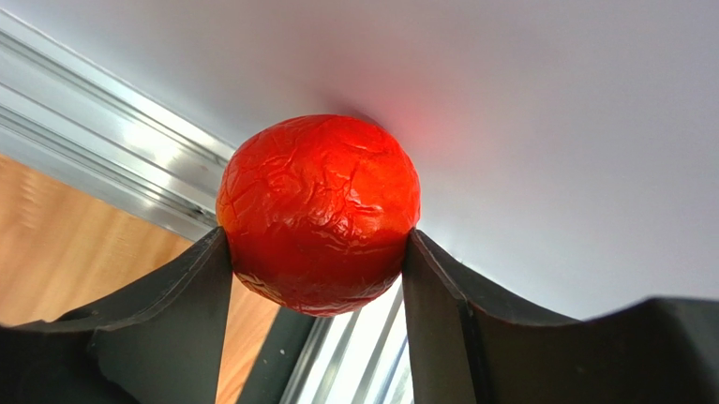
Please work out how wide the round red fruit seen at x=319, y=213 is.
~6.5 centimeters
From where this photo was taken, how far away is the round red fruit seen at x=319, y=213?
~12.3 centimeters
